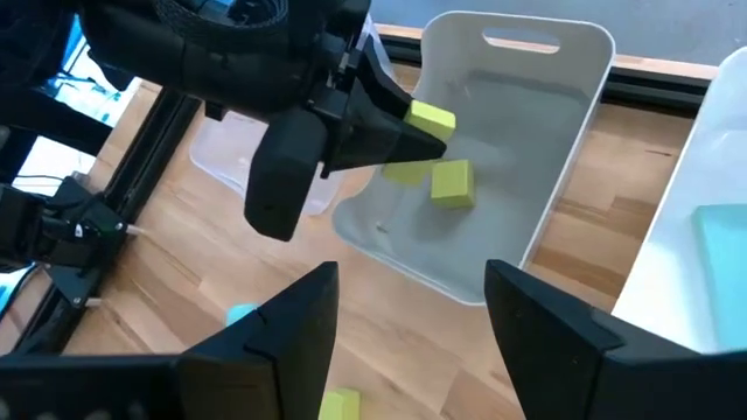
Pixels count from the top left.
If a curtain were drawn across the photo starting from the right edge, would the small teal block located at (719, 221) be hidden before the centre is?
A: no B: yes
B
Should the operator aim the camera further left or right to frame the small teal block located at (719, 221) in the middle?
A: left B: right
B
